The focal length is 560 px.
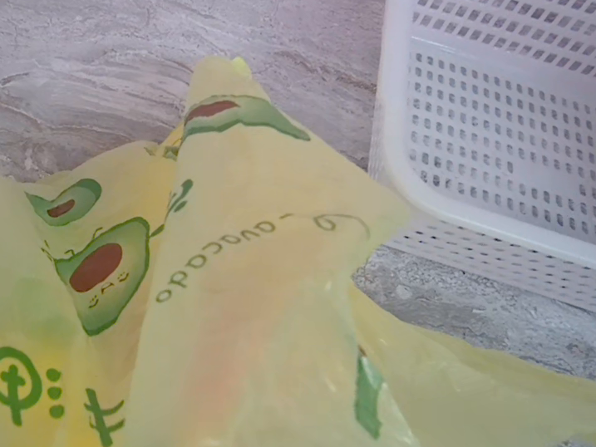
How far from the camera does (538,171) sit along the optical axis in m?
0.52

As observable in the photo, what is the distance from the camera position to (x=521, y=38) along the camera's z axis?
1.787 ft

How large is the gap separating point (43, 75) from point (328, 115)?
0.22m

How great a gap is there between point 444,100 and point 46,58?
0.32 meters

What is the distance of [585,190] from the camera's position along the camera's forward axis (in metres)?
0.53

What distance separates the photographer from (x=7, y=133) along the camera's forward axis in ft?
1.21

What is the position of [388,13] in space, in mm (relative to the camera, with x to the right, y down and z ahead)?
(50, -124, 402)

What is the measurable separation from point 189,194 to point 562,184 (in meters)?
0.44

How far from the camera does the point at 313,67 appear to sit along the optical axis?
0.49 metres

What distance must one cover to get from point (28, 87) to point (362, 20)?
0.29 meters

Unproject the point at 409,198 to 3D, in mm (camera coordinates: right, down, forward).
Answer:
(55, -12, 347)

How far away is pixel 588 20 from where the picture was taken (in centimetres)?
53.4

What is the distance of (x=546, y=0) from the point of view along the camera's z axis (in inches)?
20.48

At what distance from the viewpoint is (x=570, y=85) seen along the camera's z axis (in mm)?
575

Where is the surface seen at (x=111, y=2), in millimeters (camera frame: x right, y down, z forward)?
(-154, -174, 452)

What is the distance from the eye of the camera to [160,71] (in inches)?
17.29

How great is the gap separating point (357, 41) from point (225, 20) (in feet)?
0.37

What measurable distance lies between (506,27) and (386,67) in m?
0.20
